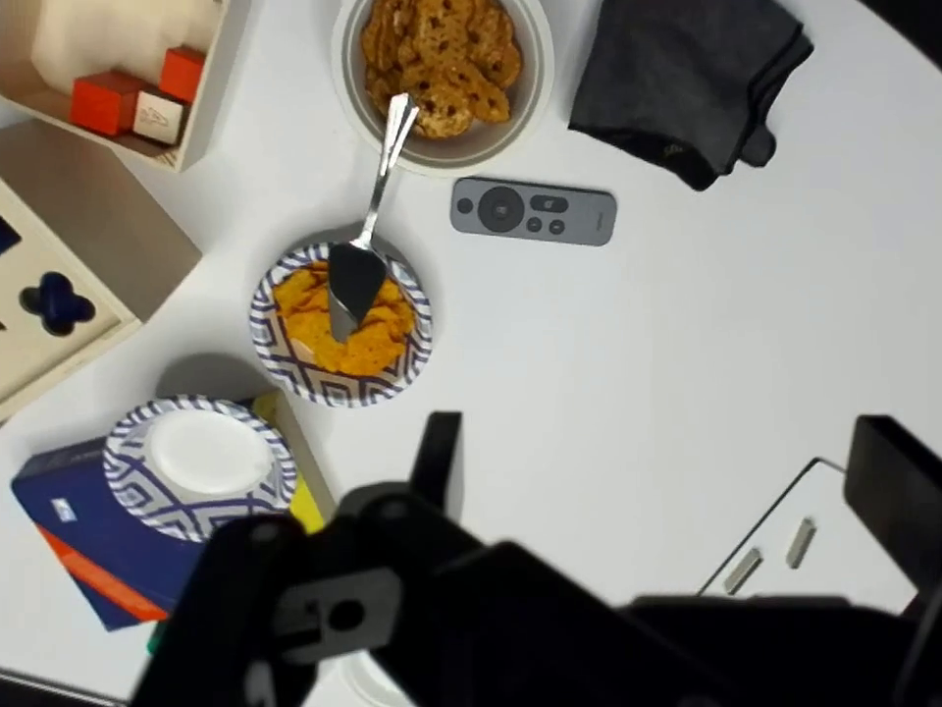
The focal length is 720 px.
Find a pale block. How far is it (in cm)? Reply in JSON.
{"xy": [159, 116], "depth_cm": 51.8}
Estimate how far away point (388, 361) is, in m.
0.634
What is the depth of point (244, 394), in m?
0.653
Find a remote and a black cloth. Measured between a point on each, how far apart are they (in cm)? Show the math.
Remote: pixel (534, 212), depth ≈ 60.2 cm
Black cloth: pixel (684, 82), depth ≈ 55.5 cm
Gap in the image plane ≈ 14.6 cm
Depth gap = 60.2 - 55.5 = 4.7 cm
Straight-line distance = √(gap in the image plane² + depth gap²) = √(14.6² + 4.7²) = 15.3 cm
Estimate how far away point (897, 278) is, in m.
0.677
